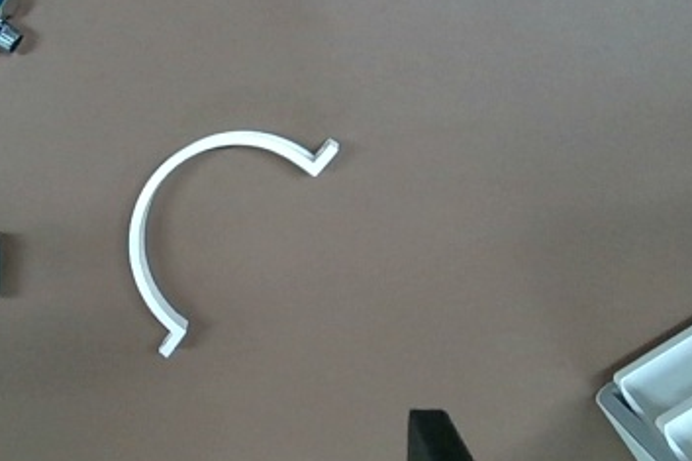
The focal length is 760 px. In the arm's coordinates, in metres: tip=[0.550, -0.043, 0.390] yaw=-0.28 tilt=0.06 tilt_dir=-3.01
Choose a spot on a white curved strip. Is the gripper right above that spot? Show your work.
White curved strip: at (240, 138)
Spot straight below the gripper: (250, 167)
Gap right in the image: about -0.005 m
Gap up in the image: about 0.022 m
Image right, in the arm's axes = (cos(yaw), sin(yaw)) = (cos(-0.28), sin(-0.28)) = (0.961, -0.276)
Image up, in the arm's axes = (-sin(yaw), cos(yaw)) = (0.276, 0.961)
Move = gap right * image right + gap up * image up = -0.005 * (0.961, -0.276) + 0.022 * (0.276, 0.961) = (0.001, 0.023) m
New position = tip + move = (0.550, -0.043) + (0.001, 0.023) = (0.551, -0.020) m
Distance to move = sqrt(0.001^2 + 0.023^2) = 0.023 m
Lined up (within 0.02 m)? 0.023 >= 0.02, so no
